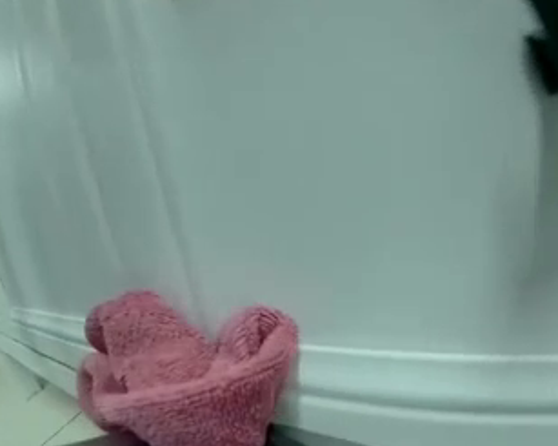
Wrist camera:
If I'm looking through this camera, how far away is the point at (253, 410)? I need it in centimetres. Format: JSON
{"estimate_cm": 7.6}

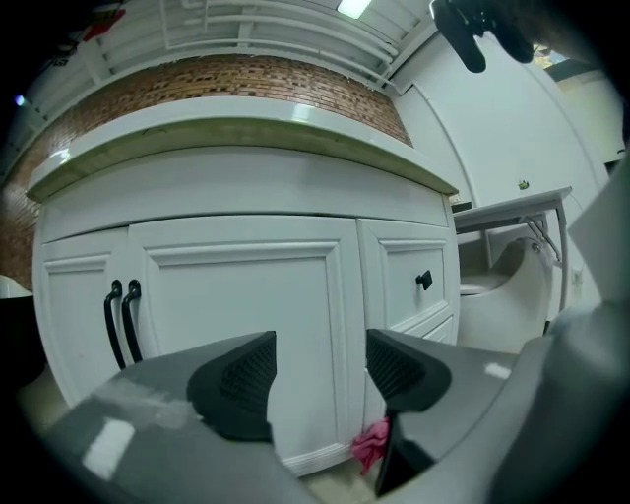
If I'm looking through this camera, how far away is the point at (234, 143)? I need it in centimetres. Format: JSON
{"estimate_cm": 14.0}

